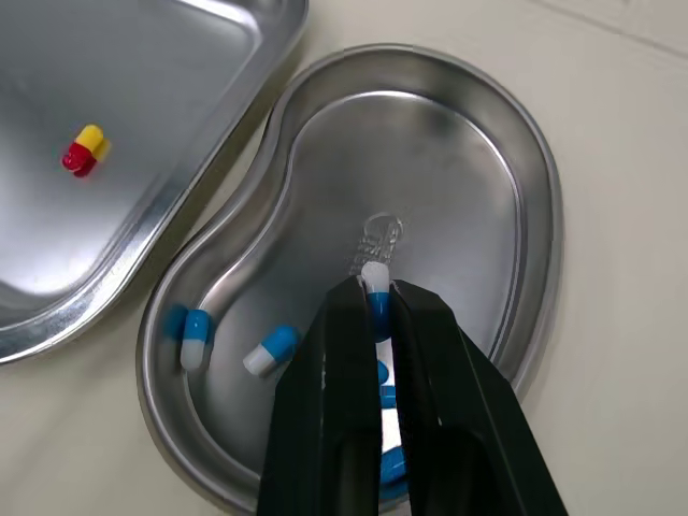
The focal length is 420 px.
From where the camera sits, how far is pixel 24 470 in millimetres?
129

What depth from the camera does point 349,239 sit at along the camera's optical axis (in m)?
0.164

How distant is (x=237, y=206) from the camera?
14.9cm

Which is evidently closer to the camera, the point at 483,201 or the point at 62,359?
the point at 62,359

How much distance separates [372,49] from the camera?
0.585ft

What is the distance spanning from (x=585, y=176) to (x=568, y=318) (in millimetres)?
68

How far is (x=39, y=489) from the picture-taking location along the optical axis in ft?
0.417

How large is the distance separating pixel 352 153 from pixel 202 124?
0.214 feet

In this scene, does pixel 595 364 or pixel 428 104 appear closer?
pixel 595 364

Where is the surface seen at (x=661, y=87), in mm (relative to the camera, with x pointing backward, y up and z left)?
(-206, 86, -158)

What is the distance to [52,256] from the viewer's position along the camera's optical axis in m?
0.159

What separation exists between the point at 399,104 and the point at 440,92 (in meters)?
0.018

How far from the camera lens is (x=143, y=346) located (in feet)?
0.408

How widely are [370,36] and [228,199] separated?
4.78 inches

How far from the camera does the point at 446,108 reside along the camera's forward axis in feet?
0.604

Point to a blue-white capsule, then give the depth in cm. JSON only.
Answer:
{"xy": [375, 277], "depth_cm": 10.3}

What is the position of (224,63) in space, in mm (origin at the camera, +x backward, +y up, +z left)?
(-199, 94, 58)
